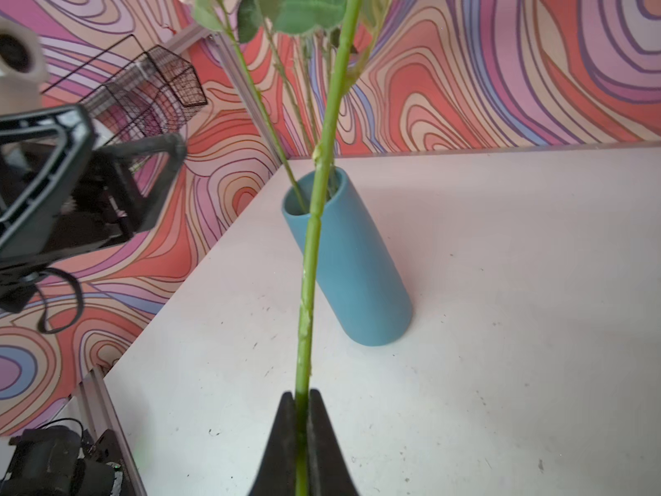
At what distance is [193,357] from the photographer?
48.5cm

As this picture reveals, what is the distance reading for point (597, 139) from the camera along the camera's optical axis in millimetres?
472

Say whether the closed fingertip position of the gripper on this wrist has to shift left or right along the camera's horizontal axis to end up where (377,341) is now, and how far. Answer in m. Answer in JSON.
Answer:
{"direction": "right", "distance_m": 0.070}

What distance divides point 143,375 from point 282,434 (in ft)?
1.937

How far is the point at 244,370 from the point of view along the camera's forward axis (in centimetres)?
42.8

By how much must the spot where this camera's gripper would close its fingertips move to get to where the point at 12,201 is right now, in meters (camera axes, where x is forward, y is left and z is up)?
(0.030, 0.151, 0.073)

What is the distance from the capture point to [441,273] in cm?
40.8

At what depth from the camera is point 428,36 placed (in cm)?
48.5

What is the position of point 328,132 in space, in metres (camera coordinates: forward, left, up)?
(0.097, 0.002, 0.038)

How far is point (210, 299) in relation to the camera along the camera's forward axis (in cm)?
57.3

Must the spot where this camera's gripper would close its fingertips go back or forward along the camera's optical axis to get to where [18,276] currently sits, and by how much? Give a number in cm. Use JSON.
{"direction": "forward", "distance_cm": 6.7}

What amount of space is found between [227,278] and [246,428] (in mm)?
306

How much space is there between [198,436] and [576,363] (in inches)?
18.13

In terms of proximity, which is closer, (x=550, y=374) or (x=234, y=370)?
(x=550, y=374)

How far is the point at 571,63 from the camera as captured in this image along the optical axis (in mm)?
427

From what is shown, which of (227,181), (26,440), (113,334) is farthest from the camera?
(227,181)

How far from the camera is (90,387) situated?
21.33 inches

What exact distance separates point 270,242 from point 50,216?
1.611 feet

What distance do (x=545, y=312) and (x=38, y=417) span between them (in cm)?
91.8

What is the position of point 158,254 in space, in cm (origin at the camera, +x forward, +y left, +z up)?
(66.3, 44.4, -1.6)

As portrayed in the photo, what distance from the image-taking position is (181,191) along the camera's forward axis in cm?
68.0

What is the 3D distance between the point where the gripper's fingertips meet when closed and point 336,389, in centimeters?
29.2

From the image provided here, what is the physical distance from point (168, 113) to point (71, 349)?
1.803 feet

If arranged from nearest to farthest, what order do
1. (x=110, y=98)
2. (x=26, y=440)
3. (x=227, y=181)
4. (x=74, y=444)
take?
(x=26, y=440) < (x=74, y=444) < (x=110, y=98) < (x=227, y=181)

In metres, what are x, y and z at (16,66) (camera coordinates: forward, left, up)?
(0.153, 0.201, 0.109)

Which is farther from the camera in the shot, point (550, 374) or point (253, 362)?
point (253, 362)

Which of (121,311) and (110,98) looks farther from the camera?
(121,311)
